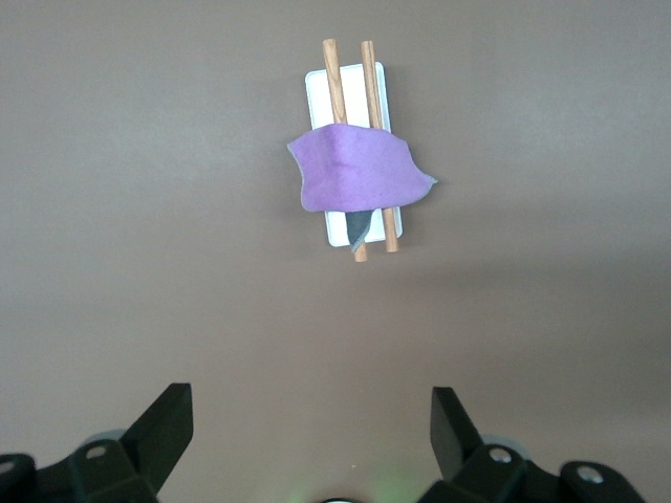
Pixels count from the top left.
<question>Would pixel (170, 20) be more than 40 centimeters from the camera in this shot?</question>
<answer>yes</answer>
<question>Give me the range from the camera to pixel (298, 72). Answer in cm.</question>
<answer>54.9 centimeters</answer>
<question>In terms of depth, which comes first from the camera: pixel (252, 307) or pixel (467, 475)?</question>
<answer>pixel (467, 475)</answer>
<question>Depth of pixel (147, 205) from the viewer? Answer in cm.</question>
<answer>58.5 centimeters</answer>
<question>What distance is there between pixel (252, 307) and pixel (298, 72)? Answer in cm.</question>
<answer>34.2 centimeters</answer>
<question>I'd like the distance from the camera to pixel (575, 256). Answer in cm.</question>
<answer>59.9 centimeters</answer>
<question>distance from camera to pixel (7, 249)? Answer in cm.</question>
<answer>59.7 centimeters</answer>
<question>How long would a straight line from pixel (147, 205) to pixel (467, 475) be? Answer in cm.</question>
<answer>58.7 centimeters</answer>
